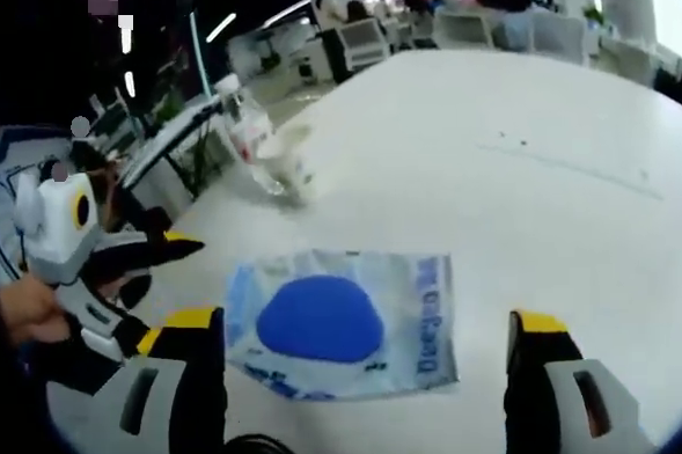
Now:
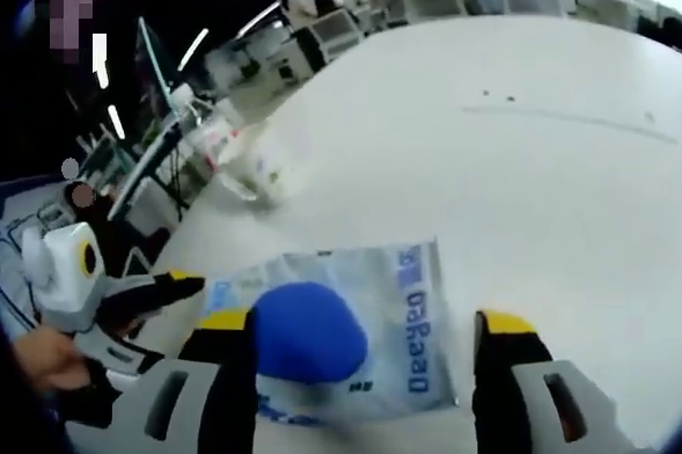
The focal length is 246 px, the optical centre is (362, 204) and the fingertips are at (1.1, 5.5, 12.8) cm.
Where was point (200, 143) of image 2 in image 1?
[239, 133]
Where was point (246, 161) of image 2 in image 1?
[286, 160]
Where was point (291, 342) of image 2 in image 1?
[311, 327]
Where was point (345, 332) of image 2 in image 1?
[365, 322]
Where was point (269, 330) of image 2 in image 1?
[288, 315]
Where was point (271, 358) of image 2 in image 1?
[289, 340]
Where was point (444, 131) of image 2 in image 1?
[461, 163]
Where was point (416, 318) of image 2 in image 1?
[431, 313]
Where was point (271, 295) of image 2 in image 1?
[295, 284]
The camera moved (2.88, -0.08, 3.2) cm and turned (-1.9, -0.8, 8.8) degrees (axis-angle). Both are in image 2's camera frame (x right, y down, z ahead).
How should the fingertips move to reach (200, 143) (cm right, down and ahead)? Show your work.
Match in image 1: (239, 133)
Lens distortion: too large to triangulate
Estimated depth ≈ 23.1 cm
Right of the camera ≈ -18.5 cm
Down from the camera ≈ -7.1 cm
From the fingertips = (right, down, depth) − fingertips = (-18.5, -7.1, 23.1) − (1.1, 5.5, 12.8) = (-19.6, -12.6, 10.3) cm
Between the fingers? no
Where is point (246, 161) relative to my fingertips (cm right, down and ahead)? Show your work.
Match in image 1: (286, 160)
Lens distortion: too large to triangulate
Estimated depth ≈ 21.7 cm
Right of the camera ≈ -11.3 cm
Down from the camera ≈ -4.2 cm
From the fingertips = (right, down, depth) − fingertips = (-11.3, -4.2, 21.7) − (1.1, 5.5, 12.8) = (-12.4, -9.7, 8.9) cm
Between the fingers? no
